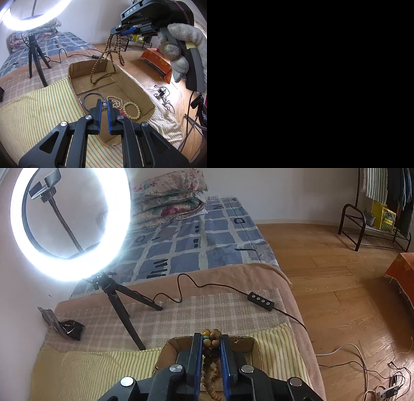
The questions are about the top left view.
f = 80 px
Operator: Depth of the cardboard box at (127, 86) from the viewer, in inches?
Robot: 10.5in
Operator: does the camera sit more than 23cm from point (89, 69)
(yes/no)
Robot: yes
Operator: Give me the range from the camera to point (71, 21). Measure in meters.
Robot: 1.076m
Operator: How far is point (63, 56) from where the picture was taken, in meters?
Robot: 0.410m
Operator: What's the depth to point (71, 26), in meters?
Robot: 1.158m
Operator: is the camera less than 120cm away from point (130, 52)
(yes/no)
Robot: no
